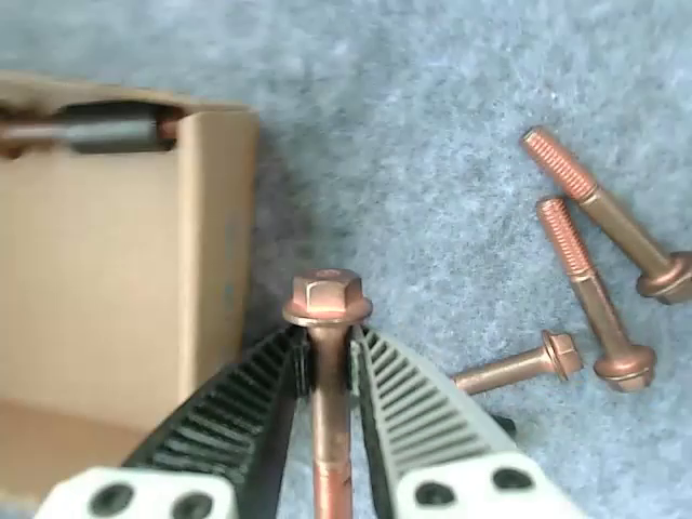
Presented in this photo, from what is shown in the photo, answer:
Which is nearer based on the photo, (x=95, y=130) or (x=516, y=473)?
(x=516, y=473)

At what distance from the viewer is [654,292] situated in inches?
6.44

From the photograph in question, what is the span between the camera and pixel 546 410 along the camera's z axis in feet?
0.647

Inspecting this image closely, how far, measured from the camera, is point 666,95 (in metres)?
0.154

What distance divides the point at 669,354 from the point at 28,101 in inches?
10.12

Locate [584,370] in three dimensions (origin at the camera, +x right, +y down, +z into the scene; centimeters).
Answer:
(9.2, 4.3, 18.9)

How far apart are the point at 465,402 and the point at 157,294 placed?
150 mm

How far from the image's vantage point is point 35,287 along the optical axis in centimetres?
21.1

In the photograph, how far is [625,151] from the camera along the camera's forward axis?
0.528 feet

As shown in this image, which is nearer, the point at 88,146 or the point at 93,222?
the point at 88,146

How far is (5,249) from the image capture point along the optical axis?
207 mm

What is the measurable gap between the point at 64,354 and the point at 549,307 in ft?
0.683

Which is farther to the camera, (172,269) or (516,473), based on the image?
(172,269)

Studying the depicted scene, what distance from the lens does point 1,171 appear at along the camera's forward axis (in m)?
0.194

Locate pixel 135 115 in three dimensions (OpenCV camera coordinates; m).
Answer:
(-0.070, -0.048, 0.164)

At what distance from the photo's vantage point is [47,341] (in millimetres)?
220

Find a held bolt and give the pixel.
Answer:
[327,302]

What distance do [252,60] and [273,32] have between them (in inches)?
0.45
